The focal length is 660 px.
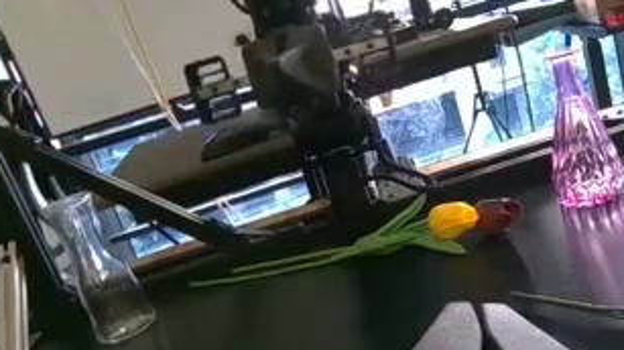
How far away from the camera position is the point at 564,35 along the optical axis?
2884 mm

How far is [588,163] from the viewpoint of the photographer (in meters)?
0.584

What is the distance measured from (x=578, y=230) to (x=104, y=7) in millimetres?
3310

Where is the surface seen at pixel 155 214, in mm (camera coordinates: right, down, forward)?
(-171, 46, 779)

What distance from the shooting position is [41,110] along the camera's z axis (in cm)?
358.4

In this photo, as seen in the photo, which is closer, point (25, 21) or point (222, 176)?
point (222, 176)

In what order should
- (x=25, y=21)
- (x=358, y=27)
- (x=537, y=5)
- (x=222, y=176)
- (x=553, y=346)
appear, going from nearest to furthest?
1. (x=553, y=346)
2. (x=358, y=27)
3. (x=222, y=176)
4. (x=537, y=5)
5. (x=25, y=21)

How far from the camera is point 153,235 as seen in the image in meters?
0.882

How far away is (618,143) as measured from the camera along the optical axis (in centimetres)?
74.3

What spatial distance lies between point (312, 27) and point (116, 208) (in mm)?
370

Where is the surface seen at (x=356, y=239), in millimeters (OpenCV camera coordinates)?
(52, 72, 743)

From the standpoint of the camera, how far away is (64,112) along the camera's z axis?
11.735 feet

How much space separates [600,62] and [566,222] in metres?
2.401

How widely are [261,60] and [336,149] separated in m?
0.192

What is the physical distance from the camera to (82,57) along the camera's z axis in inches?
139.43

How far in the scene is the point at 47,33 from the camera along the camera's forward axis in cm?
354.3

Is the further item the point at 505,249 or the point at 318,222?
the point at 318,222

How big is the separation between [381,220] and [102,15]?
3077 mm

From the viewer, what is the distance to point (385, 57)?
583 mm

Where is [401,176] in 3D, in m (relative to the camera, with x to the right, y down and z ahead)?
(0.112, 0.002, 0.808)

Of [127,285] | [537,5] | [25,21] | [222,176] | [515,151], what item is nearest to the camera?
[127,285]

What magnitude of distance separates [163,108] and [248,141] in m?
2.464

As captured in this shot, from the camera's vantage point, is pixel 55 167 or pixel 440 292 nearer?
pixel 440 292
